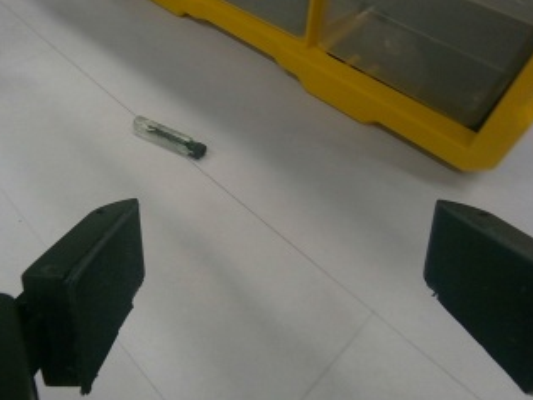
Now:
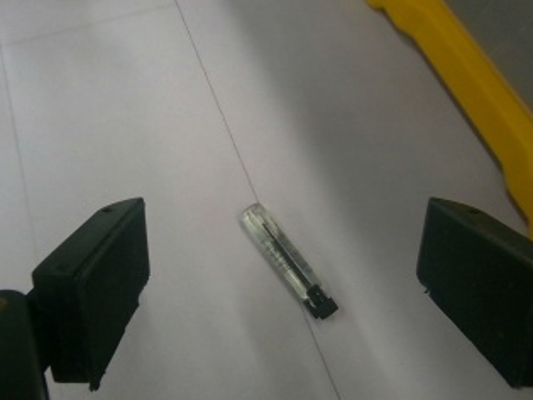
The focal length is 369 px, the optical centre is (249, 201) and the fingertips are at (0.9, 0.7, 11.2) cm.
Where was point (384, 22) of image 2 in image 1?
[190, 22]
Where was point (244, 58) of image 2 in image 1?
[109, 60]
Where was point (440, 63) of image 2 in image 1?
[224, 25]
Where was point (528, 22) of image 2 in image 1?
out of view
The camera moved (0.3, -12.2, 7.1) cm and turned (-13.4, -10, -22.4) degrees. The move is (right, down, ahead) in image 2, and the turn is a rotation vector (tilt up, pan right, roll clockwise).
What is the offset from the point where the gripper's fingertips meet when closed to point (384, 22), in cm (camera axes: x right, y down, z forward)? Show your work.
Match in image 1: (190, 22)
Lens distortion: small
Without the rotation = (190, 22) rotated by (13.4, 10, 22.4) degrees = (353, -98)
Shift in y = -98 - 22 = -120 px
Pixels from centre = -98 - 201 = -299 px
Depth = (focal length × move down - pixels from centre × move ahead) / shift = (369 × (-12.2) - (-299) × 7.1) / (-120) = (-4501.8 - (-2122.9)) / (-120) = -2378.9 / (-120) = 19.8 cm
Right of the camera = (x - centre x) × depth / focal length = (384 - 249) × 19.8 / 369 = 7.2 cm
Down from the camera = (y - centre y) × depth / focal length = (22 - 201) × 19.8 / 369 = -9.6 cm
Offset = (right, down, depth) - fingertips = (7.2, -9.6, 19.8) - (0.9, 0.7, 11.2) = (6.3, -10.3, 8.6) cm
Would the fingertips close on that exact spot? no
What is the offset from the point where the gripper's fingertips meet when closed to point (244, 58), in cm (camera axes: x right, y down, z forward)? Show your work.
Match in image 1: (109, 60)
Lens distortion: small
Without the rotation = (109, 60) rotated by (13.4, 10, 22.4) degrees = (250, -78)
Shift in y = -78 - 58 = -136 px
Pixels from centre = -78 - 201 = -279 px
Depth = (focal length × move down - pixels from centre × move ahead) / shift = (369 × (-12.2) - (-279) × 7.1) / (-136) = (-4501.8 - (-1980.9)) / (-136) = -2520.9 / (-136) = 18.5 cm
Right of the camera = (x - centre x) × depth / focal length = (244 - 249) × 18.5 / 369 = -0.3 cm
Down from the camera = (y - centre y) × depth / focal length = (58 - 201) × 18.5 / 369 = -7.2 cm
Offset = (right, down, depth) - fingertips = (-0.3, -7.2, 18.5) - (0.9, 0.7, 11.2) = (-1.2, -7.9, 7.3) cm
Would the fingertips close on that exact spot? no
